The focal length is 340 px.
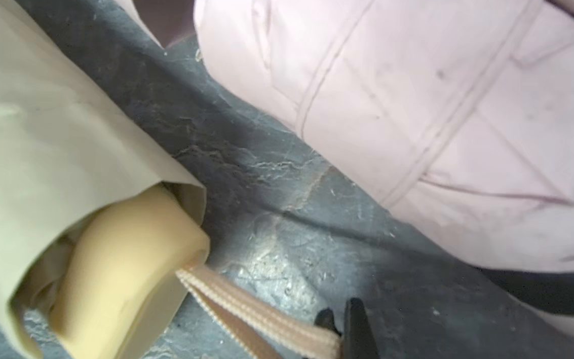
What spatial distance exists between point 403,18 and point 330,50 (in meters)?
0.017

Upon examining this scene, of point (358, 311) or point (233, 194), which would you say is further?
point (233, 194)

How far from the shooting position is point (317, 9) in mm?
71

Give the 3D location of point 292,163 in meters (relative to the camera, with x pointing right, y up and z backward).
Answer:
(0.003, 0.006, -0.122)

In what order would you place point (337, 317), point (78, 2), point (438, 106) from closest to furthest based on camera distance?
1. point (438, 106)
2. point (337, 317)
3. point (78, 2)

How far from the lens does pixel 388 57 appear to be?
2.66 inches

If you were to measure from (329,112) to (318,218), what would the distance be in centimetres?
5.1

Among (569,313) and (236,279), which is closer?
(569,313)

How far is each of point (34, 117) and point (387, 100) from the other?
3.59 inches

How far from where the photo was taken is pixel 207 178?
13.2cm

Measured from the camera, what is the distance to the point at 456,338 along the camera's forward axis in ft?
0.343

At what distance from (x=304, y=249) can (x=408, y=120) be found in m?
0.066

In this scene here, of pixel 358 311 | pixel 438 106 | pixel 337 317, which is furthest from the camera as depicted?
pixel 337 317

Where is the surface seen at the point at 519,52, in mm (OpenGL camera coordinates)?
(46, 23, -60)

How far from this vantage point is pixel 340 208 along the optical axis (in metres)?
0.116

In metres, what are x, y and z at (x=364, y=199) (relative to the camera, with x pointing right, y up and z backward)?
(0.027, -0.006, -0.113)

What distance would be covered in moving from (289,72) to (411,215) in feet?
0.136

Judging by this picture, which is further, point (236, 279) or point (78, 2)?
point (78, 2)

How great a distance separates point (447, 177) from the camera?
6.6cm

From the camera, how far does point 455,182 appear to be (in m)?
0.065

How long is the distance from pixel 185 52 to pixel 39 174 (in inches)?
2.60

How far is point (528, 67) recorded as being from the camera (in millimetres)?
59

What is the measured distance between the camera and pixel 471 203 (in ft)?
0.212
